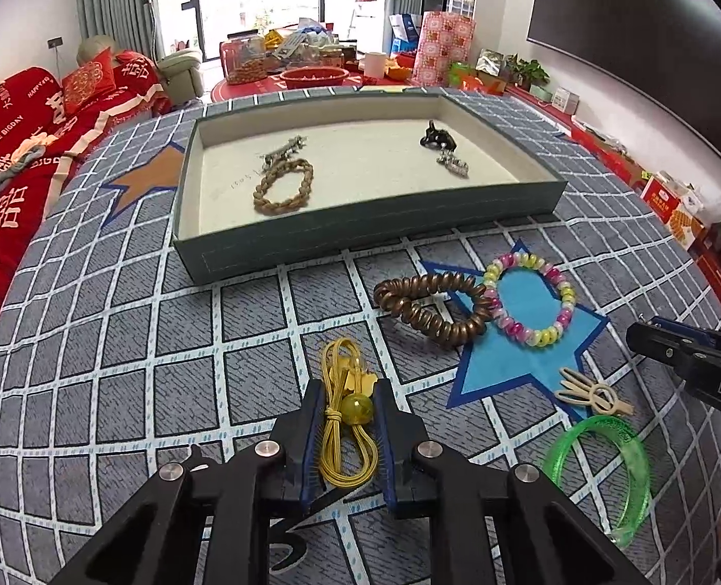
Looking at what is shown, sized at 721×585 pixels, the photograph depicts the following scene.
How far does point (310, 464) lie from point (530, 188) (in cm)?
22.4

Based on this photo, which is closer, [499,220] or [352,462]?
[352,462]

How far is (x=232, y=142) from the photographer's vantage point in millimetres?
280

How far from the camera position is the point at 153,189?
233mm

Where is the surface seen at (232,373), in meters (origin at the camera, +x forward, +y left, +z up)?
(0.134, 0.059, -0.037)

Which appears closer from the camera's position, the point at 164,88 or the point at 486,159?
the point at 486,159

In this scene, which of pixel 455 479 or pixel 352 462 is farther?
pixel 352 462

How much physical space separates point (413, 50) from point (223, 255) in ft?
10.26

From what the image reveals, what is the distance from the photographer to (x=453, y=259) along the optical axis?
0.19 m

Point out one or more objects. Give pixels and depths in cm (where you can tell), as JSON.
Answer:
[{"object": "green-walled tray", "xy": [372, 234], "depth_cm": 18.5}, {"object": "multicolour bead bracelet", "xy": [531, 297]}, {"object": "brown spiral hair tie", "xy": [431, 306]}, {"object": "grid-patterned cloth", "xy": [106, 367], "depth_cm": 12.7}, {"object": "cream hair clip", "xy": [592, 394], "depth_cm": 12.9}, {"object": "green bangle", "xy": [602, 469]}]

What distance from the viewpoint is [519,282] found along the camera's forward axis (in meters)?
0.18

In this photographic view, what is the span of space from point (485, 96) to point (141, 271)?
59.5 cm

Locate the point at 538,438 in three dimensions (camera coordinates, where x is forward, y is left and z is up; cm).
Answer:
(12.0, -8.5, -6.7)

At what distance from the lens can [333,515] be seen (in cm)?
9.9

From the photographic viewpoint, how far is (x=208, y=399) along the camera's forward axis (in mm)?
125

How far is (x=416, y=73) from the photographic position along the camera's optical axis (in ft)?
6.83

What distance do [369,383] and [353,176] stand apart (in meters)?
0.17

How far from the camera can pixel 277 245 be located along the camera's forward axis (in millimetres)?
165
